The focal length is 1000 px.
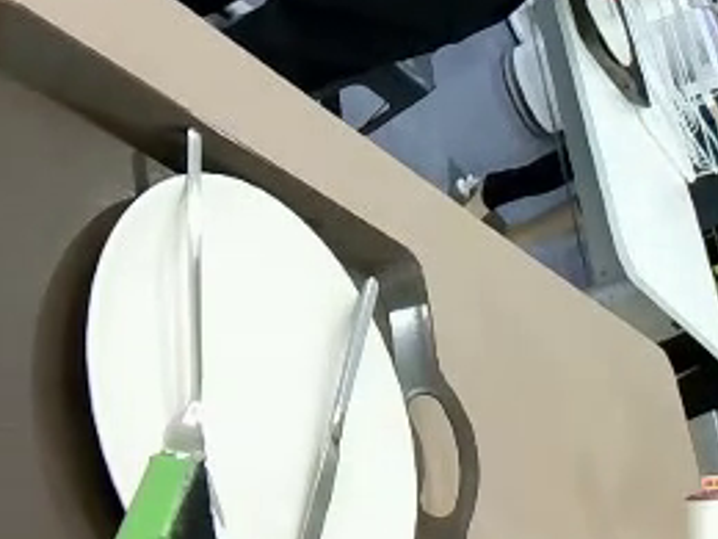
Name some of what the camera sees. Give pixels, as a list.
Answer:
- wire rack [677, 45]

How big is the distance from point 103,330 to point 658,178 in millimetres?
1392

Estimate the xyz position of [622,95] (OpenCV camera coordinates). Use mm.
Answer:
(448, -296, 1652)

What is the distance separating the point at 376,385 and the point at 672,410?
740mm

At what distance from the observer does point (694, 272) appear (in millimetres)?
1673

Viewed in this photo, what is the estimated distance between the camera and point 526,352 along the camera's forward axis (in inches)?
34.84

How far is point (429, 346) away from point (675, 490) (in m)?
0.595

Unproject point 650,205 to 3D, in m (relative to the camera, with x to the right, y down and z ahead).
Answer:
(0.463, -0.099, 1.550)

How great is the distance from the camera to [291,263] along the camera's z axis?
57.9 cm

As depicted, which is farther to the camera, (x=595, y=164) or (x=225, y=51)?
(x=595, y=164)

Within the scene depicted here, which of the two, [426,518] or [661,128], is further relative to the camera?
[661,128]

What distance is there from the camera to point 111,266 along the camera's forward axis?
450mm

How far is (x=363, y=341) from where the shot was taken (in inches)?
23.92

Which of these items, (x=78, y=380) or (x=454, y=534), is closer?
(x=78, y=380)

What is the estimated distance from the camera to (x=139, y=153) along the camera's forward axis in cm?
52.3

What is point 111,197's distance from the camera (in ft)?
1.631

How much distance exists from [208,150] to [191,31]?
102 millimetres

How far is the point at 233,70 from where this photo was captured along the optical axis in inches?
24.87
